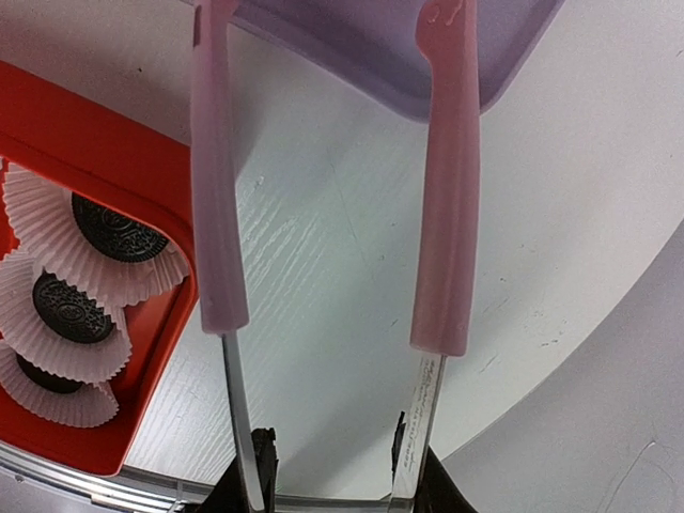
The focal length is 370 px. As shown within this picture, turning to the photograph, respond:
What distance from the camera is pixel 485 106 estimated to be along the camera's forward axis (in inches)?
5.08

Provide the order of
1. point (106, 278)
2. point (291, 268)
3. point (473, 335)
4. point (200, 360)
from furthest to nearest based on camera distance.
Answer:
point (473, 335) > point (200, 360) > point (291, 268) > point (106, 278)

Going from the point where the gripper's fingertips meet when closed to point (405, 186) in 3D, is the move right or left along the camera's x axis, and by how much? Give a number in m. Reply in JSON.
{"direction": "right", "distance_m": 0.032}

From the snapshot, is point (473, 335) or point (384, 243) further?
point (473, 335)

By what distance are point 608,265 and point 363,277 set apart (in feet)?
0.633

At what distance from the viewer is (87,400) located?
17.8cm

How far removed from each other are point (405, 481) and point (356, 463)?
268 mm

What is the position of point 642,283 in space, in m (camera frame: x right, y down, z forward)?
(0.268, 0.023, 0.240)

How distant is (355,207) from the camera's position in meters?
0.161

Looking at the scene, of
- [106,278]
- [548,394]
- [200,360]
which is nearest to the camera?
[106,278]

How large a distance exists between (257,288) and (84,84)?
120 mm

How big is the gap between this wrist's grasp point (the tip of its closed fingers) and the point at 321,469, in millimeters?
256

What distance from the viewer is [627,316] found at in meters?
0.247

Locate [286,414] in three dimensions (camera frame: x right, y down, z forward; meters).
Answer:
(-0.033, 0.110, 0.240)

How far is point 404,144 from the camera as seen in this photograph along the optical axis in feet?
0.485

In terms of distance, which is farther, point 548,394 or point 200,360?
point 548,394

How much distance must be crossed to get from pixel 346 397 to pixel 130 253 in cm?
16.9

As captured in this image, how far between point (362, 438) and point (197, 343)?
0.554 feet

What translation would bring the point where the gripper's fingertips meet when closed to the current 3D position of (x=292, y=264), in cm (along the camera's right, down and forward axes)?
(-1.9, -4.9, 7.8)

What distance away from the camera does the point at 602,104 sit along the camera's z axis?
149 mm

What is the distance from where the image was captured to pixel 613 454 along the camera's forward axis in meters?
0.224

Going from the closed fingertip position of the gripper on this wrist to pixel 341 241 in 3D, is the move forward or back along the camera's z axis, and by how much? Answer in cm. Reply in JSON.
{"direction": "forward", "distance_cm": 7.5}

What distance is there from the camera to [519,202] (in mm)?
175

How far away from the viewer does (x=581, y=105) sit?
148 millimetres

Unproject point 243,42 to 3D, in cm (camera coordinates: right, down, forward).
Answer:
(-3.3, -7.8, 11.4)

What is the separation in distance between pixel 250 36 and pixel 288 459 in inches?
11.88
